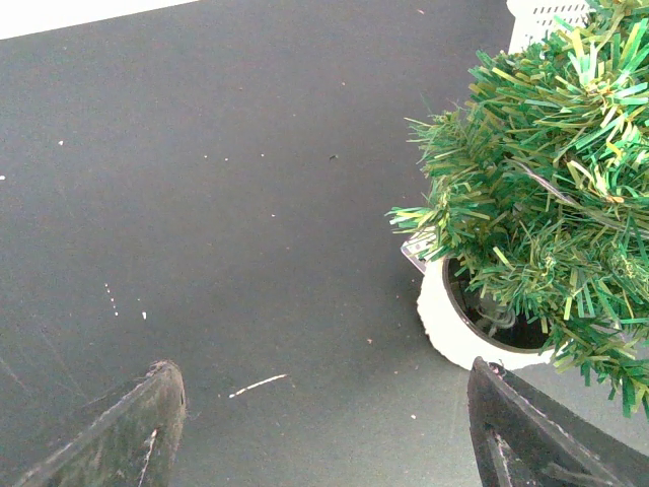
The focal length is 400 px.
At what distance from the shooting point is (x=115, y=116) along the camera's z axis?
404mm

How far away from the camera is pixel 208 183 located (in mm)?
375

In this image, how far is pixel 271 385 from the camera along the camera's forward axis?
287 millimetres

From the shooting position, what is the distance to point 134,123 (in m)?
0.402

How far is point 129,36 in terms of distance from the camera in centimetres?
47.4

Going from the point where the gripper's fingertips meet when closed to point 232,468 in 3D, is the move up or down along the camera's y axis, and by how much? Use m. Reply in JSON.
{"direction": "down", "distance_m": 0.111}

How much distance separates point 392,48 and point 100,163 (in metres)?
0.387

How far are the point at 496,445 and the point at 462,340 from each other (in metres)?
0.201

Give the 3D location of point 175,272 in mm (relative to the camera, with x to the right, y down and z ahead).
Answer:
(-122, 21, 323)

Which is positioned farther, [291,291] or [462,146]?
[291,291]

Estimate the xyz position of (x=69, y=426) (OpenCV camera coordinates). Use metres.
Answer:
(-0.044, 0.031, 0.068)

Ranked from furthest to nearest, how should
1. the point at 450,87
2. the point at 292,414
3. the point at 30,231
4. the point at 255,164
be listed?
the point at 450,87 → the point at 255,164 → the point at 30,231 → the point at 292,414

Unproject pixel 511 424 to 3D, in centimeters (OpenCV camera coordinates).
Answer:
(3.5, 3.3, 7.3)

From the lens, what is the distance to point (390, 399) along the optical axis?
292mm

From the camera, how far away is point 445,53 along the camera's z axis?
0.537 metres

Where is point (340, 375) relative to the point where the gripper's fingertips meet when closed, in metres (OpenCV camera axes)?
(0.010, 0.063, 0.201)

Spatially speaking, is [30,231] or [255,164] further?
[255,164]

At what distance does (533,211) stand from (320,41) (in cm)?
43.3

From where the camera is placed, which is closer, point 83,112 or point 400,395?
point 400,395

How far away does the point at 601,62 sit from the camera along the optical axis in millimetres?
117

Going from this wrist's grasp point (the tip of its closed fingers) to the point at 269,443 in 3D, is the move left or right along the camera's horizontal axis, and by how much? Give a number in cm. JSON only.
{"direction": "left", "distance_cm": 3.9}

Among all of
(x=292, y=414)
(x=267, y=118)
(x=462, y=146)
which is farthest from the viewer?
(x=267, y=118)

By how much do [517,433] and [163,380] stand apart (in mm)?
72

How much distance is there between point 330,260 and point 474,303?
122mm

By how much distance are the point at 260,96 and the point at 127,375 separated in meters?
0.315

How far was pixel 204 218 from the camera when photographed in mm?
353

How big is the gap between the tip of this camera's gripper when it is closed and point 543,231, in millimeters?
115
